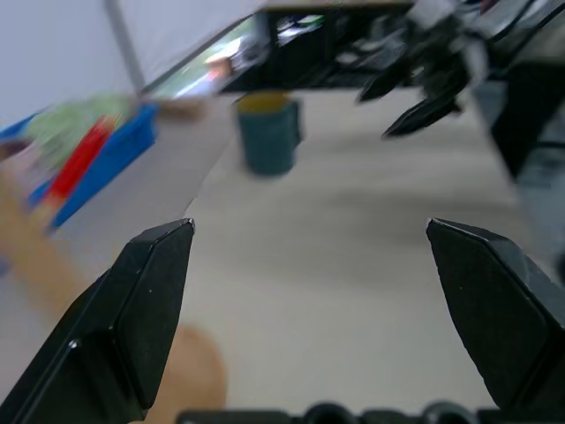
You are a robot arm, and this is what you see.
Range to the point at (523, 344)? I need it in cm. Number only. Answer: 6.4
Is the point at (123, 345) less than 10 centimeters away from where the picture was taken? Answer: yes
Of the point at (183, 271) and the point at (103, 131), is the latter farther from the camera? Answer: yes
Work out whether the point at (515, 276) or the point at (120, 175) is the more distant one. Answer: point at (120, 175)
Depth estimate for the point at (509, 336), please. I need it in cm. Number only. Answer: 6.7
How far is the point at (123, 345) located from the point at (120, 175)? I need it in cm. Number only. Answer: 53.9
